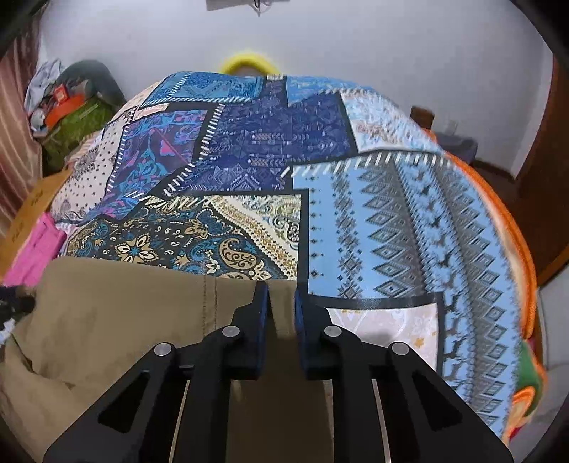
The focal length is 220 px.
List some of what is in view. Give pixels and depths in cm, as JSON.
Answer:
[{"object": "patchwork bedspread", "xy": [391, 221], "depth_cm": 15.6}]

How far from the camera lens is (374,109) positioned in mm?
232

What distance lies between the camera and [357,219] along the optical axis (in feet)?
0.547

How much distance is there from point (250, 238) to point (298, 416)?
122 mm

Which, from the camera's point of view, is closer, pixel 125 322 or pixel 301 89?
pixel 125 322

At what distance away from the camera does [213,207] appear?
187 mm

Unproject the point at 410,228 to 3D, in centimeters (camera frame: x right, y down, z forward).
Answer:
(10.2, -0.6, 14.8)

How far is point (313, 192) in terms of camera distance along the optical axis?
0.640ft

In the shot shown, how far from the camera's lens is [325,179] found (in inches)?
7.83

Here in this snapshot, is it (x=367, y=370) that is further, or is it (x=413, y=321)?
(x=413, y=321)

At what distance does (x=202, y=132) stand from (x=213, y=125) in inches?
0.84

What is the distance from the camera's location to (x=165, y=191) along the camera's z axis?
0.220m

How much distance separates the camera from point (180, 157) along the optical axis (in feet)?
0.947

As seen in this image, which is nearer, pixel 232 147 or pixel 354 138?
pixel 354 138

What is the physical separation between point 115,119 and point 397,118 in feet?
1.890

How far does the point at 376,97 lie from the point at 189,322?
1.164 ft

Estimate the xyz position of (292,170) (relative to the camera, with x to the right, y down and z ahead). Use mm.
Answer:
(14, -66, 214)

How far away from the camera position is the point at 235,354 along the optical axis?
0.230ft
